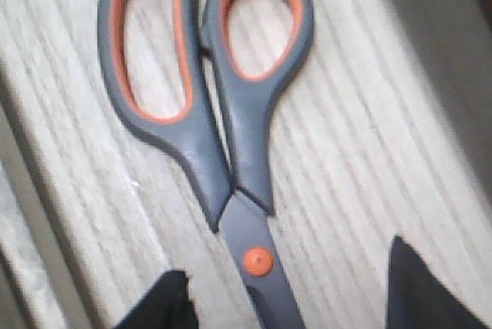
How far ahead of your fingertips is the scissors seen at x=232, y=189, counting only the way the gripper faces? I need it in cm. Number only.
9.8
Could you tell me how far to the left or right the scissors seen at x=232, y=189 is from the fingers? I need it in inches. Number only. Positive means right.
-0.8
